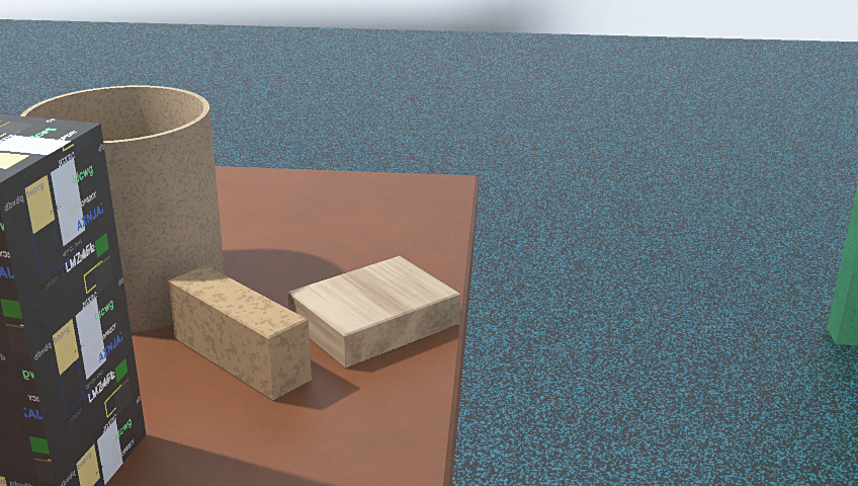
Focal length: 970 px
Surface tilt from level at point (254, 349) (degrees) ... 90°
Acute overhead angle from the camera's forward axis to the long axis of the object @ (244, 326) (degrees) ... 47°
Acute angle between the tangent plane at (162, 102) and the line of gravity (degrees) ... 0°
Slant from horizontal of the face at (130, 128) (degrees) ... 90°
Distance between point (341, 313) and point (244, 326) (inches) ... 2.1 inches
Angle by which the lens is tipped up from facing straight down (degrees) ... 64°
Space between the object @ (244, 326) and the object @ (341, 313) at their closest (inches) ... 0.7 inches
